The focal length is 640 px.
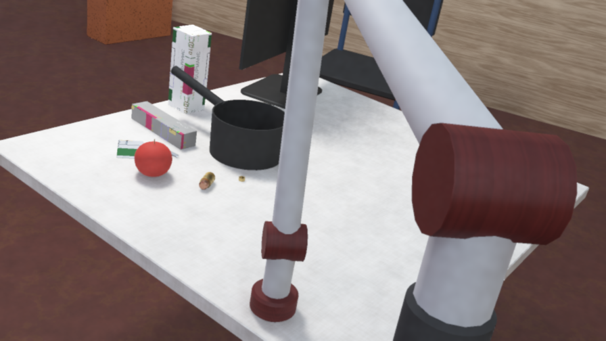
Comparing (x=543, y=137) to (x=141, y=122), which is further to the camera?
(x=141, y=122)

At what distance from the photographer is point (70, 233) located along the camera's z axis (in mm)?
2134

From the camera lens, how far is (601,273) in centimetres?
245.4

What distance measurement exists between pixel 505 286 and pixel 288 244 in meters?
1.58

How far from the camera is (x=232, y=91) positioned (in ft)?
5.84

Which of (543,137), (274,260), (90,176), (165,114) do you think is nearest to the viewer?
(543,137)

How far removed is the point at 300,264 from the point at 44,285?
1.11m

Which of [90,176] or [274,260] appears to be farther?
[90,176]

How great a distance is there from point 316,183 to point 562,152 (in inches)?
42.48

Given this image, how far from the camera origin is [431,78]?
0.37 m

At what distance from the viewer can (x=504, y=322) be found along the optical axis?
6.833 ft

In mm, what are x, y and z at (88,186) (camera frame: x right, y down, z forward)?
(-404, 30, 1214)

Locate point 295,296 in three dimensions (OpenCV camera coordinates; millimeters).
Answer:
(-11, 188, 963)

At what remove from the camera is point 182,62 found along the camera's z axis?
154.5cm

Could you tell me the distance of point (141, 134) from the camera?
144.9 cm

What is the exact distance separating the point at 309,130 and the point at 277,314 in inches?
10.87

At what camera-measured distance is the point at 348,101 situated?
186.0cm

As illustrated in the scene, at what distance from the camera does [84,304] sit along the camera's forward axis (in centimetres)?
184.4

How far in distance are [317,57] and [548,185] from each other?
0.60 metres

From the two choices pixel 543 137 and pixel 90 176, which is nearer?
pixel 543 137

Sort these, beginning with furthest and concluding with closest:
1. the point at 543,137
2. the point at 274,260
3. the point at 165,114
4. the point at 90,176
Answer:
the point at 165,114 → the point at 90,176 → the point at 274,260 → the point at 543,137

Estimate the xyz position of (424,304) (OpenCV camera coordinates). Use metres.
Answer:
(0.062, 0.068, 0.330)

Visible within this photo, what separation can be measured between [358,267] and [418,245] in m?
0.16
